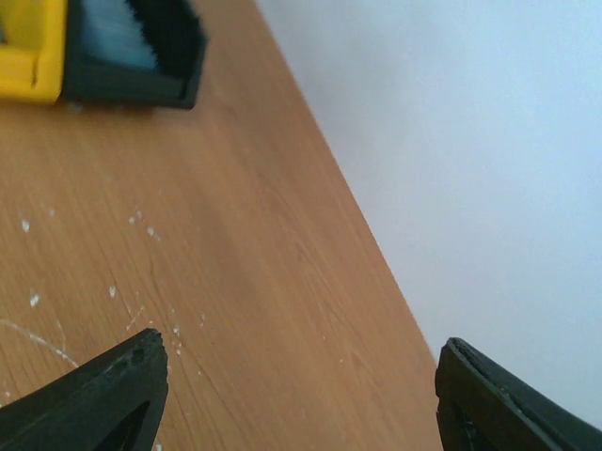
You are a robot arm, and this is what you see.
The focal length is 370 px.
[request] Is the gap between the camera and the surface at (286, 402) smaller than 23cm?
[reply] No
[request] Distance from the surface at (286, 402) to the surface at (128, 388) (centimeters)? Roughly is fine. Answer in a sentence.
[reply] Measured point to point, the surface at (128, 388) and the surface at (286, 402) are 29cm apart.
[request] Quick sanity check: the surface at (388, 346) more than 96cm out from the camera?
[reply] No
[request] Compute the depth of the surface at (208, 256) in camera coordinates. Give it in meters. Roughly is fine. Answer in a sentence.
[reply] The distance between the lens and the surface at (208, 256) is 0.33m.
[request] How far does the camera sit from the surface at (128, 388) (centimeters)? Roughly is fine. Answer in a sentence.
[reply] Along the camera's viewing axis, the surface at (128, 388) is 8cm out.
